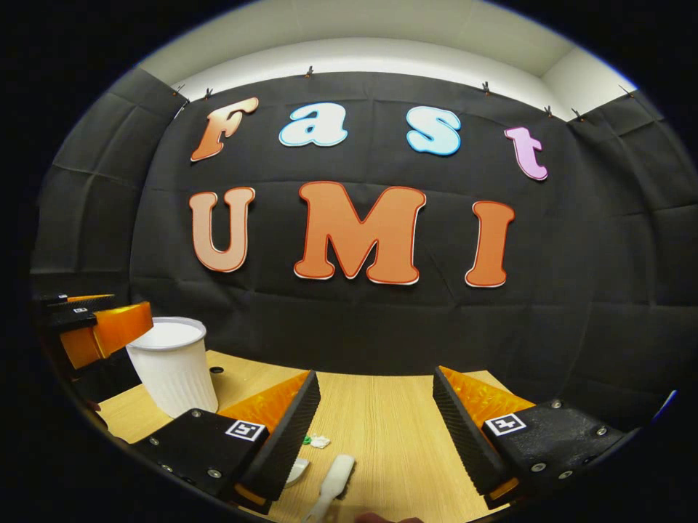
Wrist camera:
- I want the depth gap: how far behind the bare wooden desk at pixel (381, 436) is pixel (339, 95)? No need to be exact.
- 209 mm
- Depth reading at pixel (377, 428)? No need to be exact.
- 416 mm
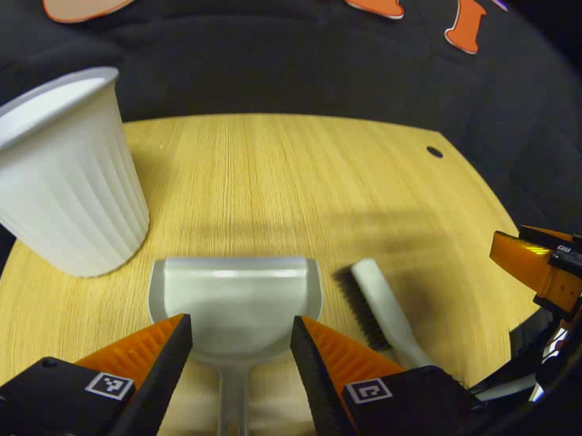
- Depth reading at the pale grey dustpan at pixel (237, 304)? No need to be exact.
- 195 mm
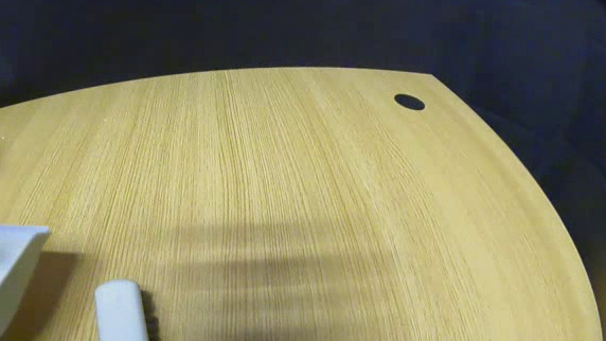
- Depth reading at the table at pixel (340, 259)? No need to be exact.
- 284 mm
